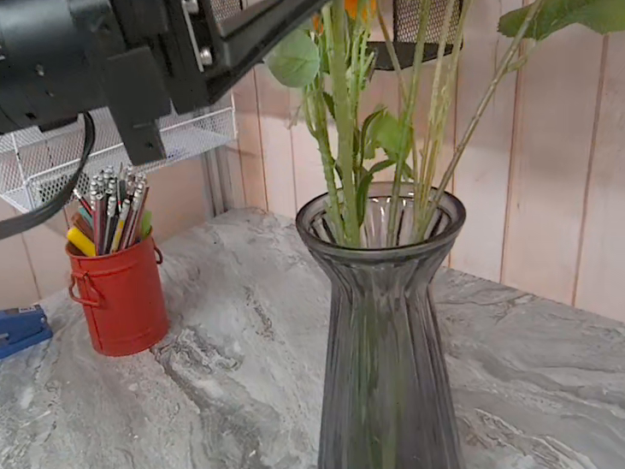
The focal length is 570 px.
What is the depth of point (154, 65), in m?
0.198
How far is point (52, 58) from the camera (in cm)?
20.8
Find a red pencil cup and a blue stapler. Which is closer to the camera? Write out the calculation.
Red pencil cup: at (114, 287), depth ≈ 61.7 cm
Blue stapler: at (17, 329), depth ≈ 68.1 cm
Comparison: 61.7 < 68.1
Answer: red pencil cup
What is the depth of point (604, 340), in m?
0.546
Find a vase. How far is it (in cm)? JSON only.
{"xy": [387, 451], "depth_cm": 35.8}
